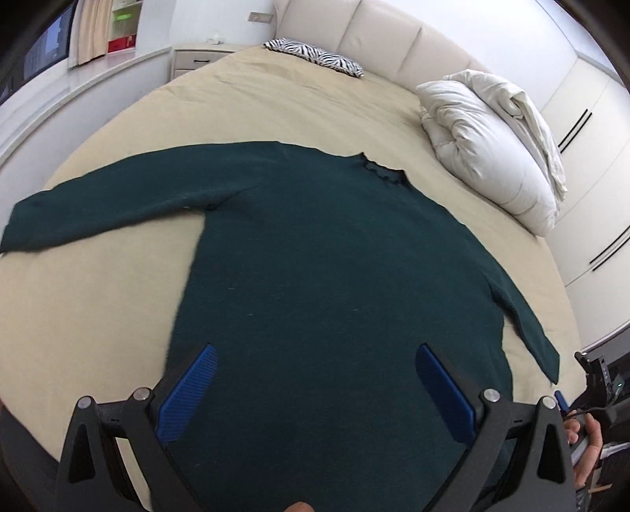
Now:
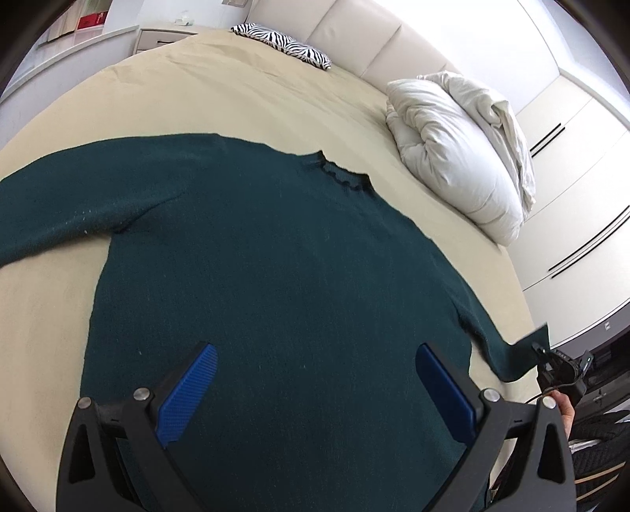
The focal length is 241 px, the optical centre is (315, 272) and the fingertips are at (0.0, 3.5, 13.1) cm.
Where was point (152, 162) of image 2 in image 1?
[230, 162]
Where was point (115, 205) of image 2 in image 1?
[206, 190]
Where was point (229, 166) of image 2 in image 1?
[292, 165]
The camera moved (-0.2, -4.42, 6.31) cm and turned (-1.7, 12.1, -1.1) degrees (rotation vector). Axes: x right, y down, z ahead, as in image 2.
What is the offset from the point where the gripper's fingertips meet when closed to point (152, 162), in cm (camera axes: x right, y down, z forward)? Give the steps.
Same point in image 1: (230, 162)
Lens distortion: too large to triangulate
Estimated depth ~ 17.6 cm
Right of the camera ~ -15.8 cm
Down from the camera ~ -10.6 cm
Offset = (right, down, depth) - fingertips = (-15.8, -10.6, 17.6) - (0.0, 3.5, 13.1) = (-15.8, -14.1, 4.5) cm
Between the fingers? no
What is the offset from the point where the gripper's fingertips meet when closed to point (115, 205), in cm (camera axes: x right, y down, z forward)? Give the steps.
Same point in image 1: (206, 190)
Lens distortion: too large to triangulate
Estimated depth ~ 13.9 cm
Right of the camera ~ -16.3 cm
Down from the camera ~ -5.4 cm
Offset = (right, down, depth) - fingertips = (-16.3, -5.4, 13.9) - (0.0, 3.5, 13.1) = (-16.3, -8.9, 0.8) cm
Between the fingers? no
